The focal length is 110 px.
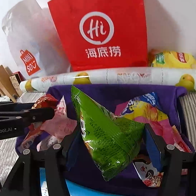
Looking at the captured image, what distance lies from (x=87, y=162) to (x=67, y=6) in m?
0.327

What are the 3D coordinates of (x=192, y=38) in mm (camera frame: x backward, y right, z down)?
(-219, 294, -196)

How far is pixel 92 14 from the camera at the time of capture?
19.0cm

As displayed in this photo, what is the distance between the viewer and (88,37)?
240 mm

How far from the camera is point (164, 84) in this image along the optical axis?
7.95 inches

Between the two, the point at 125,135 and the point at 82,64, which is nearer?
the point at 125,135

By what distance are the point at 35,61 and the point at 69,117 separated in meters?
0.229

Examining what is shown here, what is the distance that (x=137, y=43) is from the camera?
21.6 cm

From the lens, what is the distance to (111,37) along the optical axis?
8.74 inches

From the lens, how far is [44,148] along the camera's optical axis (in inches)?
7.48

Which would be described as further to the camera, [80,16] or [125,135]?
[80,16]

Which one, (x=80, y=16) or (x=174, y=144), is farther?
(x=80, y=16)

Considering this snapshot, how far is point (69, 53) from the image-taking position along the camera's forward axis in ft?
0.964

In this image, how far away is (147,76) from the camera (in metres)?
0.212

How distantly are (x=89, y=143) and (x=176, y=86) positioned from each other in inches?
8.01

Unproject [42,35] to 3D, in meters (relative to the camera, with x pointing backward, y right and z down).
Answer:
(-0.263, -0.174, -0.183)

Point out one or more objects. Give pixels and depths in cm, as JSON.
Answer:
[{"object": "green triangular snack bag", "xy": [108, 132], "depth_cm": 8.4}, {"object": "red packet", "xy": [45, 100], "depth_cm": 15.8}]

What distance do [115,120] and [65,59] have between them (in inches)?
12.25
